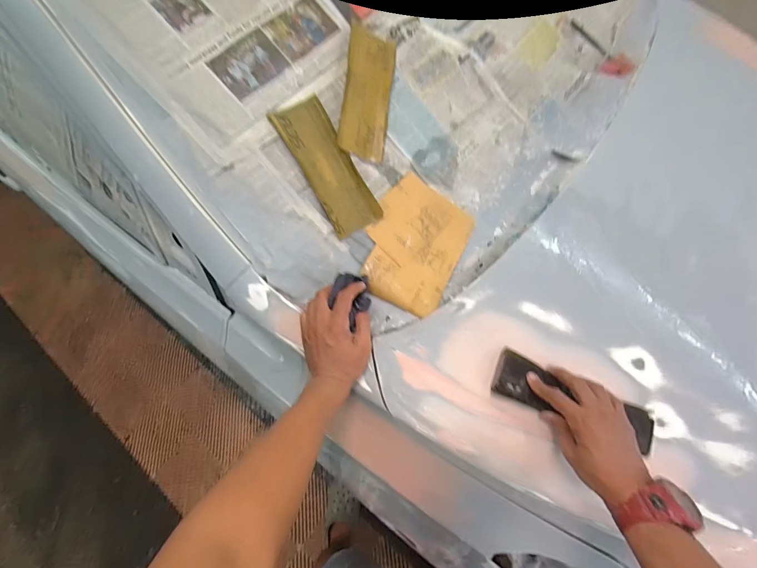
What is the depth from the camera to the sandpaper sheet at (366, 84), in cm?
61.2
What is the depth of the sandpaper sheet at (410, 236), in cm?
61.6
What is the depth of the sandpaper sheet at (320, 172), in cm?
59.2
